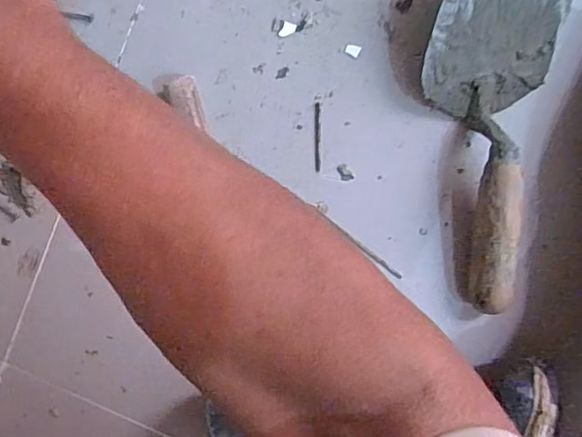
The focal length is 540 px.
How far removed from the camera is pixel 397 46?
421 mm

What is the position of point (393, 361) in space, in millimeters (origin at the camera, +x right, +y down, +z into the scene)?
(37, 53, 206)

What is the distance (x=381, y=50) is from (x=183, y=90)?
0.503ft

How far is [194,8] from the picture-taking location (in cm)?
41.9

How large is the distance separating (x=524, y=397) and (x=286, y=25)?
0.31 m

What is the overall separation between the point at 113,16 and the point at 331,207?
23.2cm

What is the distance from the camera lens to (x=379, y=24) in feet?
1.38

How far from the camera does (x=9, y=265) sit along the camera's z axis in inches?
17.06

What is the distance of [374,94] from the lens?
1.390ft

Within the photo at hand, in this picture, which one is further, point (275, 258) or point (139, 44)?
point (139, 44)

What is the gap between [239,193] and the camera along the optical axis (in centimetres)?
21.8

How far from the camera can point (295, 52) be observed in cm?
42.1

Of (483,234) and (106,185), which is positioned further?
(483,234)

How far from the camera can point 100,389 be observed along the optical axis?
1.443 feet

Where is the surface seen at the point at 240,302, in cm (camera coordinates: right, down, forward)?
(-2.0, 3.3, 20.8)

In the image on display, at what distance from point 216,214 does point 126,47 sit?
0.27m

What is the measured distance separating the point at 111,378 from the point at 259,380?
10.58 inches

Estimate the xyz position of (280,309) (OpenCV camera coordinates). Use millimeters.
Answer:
(-4, 35, 207)

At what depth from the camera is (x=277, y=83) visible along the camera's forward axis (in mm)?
424

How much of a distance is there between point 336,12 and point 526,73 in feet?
0.47
